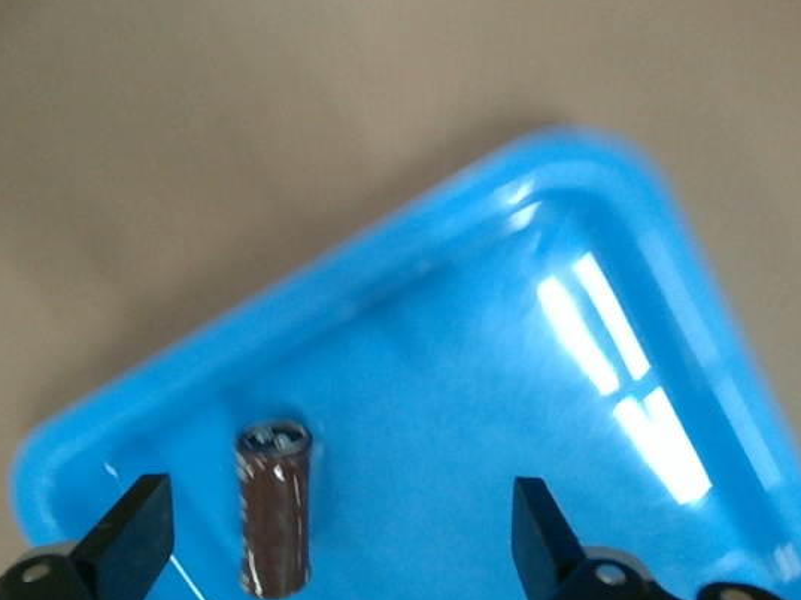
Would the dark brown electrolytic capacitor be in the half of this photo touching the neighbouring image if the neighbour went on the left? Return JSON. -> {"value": "yes"}
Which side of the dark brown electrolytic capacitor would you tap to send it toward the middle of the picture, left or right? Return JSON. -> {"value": "left"}
